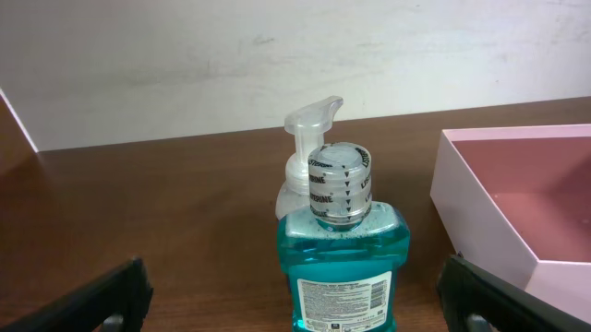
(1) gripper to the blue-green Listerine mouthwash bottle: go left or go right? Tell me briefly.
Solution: Right, I think.
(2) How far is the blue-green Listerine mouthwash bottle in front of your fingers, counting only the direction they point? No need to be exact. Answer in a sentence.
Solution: That'd be 5 cm.
